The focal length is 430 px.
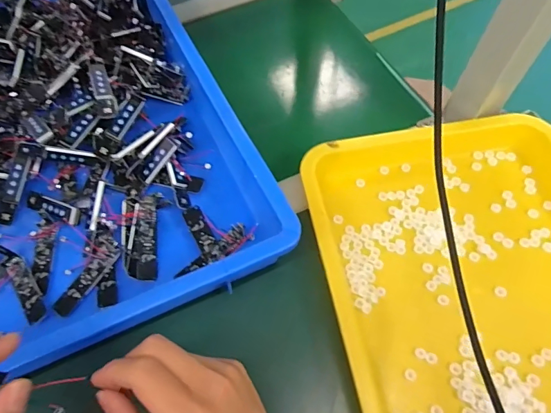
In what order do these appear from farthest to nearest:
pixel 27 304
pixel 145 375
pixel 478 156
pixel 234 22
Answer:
pixel 234 22 → pixel 478 156 → pixel 27 304 → pixel 145 375

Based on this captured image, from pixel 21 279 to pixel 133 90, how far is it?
0.238m

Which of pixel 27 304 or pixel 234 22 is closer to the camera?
pixel 27 304

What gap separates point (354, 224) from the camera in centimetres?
42.8

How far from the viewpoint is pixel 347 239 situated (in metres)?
0.422

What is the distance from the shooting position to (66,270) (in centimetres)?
39.4

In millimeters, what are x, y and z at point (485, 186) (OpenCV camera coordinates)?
(209, -22, 453)

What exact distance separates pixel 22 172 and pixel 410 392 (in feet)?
1.393

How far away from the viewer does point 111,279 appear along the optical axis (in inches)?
15.46

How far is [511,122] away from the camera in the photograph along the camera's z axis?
458mm

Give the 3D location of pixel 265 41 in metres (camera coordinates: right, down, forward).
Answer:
(-0.017, -0.257, 0.648)

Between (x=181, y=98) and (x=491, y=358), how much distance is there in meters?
0.405

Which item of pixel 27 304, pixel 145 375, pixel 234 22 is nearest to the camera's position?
pixel 145 375

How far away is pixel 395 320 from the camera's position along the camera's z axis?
15.34 inches

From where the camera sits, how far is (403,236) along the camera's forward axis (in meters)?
0.424

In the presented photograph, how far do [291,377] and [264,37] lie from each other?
1.597 feet

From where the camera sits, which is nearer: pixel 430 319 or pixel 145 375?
pixel 145 375

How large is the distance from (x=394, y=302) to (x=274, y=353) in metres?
0.118

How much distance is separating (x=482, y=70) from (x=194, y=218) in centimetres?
31.1

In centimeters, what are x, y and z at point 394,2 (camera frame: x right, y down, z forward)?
(68.2, -118.8, 248.7)

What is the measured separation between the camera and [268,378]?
39.1 centimetres

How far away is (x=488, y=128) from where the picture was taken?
46.4 centimetres

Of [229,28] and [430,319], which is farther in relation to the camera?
[229,28]
